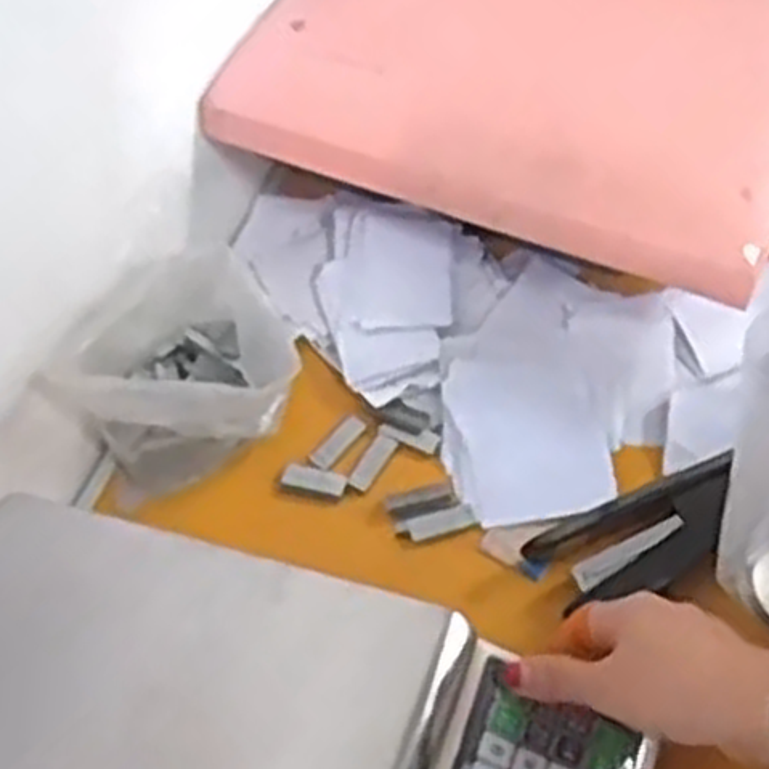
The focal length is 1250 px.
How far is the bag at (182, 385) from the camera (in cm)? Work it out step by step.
Endpoints: (101, 446), (265, 294)
Real span ~ 11.6 cm
Apparent span = sqrt((265 - 101)**2 + (446 - 294)**2) = 224 px
Distance from the camera = focal length * real span / apparent span = 1250 * 11.6 / 224 = 64.7 cm
